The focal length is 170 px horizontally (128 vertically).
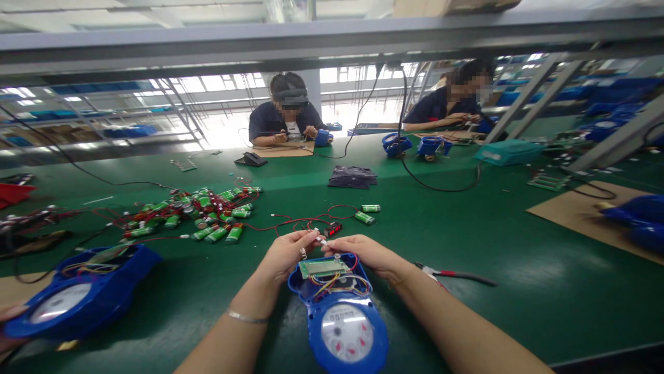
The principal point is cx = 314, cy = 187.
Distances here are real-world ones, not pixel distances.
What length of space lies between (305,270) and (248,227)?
257mm

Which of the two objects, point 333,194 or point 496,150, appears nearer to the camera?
point 333,194

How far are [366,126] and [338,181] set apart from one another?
1759 mm

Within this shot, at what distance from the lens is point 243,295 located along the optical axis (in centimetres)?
23.5

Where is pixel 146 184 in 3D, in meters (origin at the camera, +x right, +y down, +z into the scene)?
(-0.705, -0.014, 0.700)

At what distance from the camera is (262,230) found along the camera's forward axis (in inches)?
16.80

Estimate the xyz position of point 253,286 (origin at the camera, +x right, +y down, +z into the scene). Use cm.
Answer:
(-8.8, 19.0, 23.9)

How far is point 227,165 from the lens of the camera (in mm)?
851

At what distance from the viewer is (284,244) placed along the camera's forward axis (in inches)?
11.58

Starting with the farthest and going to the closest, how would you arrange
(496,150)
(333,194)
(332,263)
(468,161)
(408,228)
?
(468,161) > (496,150) > (333,194) > (408,228) > (332,263)

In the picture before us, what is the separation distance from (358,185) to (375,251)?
14.22 inches

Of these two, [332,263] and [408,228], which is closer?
[332,263]

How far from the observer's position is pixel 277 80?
2.622ft

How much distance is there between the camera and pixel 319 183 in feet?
2.072

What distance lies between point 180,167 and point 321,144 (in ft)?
2.428

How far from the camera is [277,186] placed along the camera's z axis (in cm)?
63.2

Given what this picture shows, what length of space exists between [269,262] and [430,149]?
2.641 ft

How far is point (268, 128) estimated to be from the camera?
1.049 meters

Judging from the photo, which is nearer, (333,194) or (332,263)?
(332,263)

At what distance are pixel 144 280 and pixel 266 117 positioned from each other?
1.075 m

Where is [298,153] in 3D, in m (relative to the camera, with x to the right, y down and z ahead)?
(-0.084, -0.247, 0.905)

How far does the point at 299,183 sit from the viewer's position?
64.0 centimetres

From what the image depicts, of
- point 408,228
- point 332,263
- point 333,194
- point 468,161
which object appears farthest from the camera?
point 468,161
